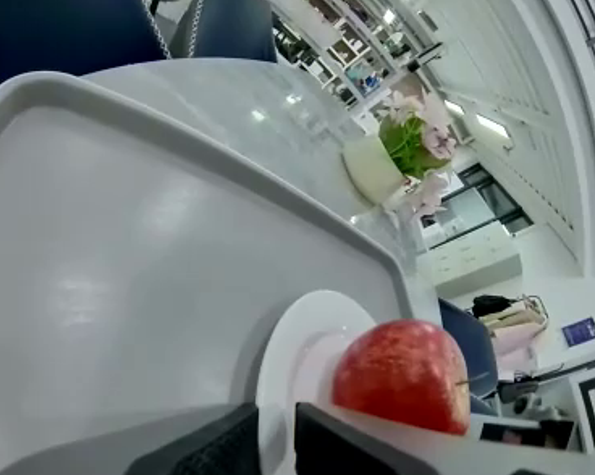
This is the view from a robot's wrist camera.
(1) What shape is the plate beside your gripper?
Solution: Round
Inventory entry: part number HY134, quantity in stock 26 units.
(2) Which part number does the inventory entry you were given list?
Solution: The entry lists part number HY134.
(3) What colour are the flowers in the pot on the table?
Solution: The flowers are pale pink.
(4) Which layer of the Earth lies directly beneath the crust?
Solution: The mantle
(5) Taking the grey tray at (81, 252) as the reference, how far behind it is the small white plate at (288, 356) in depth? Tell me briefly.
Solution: Depth difference is 3.5 cm.
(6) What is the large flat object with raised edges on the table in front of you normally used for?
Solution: It is a tray, normally used for carrying or holding food and other items.
